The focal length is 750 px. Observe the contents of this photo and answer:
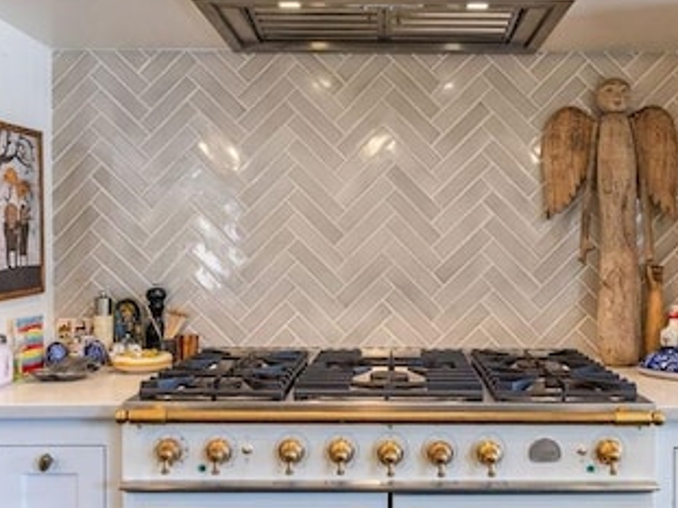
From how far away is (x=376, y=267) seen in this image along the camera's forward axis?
8.20ft

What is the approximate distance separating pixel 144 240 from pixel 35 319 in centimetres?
41

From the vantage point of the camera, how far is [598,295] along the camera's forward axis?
241 cm

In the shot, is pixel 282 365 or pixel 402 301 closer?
pixel 282 365

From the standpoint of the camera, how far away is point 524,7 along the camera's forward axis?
2.02 metres

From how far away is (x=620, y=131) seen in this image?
2375 mm

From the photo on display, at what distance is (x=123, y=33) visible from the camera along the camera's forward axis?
2387 mm

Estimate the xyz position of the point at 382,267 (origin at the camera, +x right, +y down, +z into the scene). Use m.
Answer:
(0.15, 0.04, 2.50)

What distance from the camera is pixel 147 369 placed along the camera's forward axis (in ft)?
7.29

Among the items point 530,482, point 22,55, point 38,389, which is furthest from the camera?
point 22,55

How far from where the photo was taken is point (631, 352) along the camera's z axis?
2.31m

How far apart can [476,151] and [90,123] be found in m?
1.28

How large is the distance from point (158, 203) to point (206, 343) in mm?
491

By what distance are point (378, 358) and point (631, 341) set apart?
0.81m

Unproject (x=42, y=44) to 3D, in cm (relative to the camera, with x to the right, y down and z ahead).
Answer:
(-95, -68, 252)

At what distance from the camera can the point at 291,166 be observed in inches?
99.1

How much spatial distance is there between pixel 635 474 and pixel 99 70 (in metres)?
2.05

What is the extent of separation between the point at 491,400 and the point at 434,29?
3.71 feet

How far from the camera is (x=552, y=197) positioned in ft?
7.92

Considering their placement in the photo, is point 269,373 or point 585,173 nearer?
point 269,373

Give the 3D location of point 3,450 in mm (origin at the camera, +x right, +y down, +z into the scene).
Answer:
(-789, 465, 1839)

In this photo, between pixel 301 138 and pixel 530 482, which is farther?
pixel 301 138

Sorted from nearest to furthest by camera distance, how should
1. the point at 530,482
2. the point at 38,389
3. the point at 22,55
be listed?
the point at 530,482 < the point at 38,389 < the point at 22,55
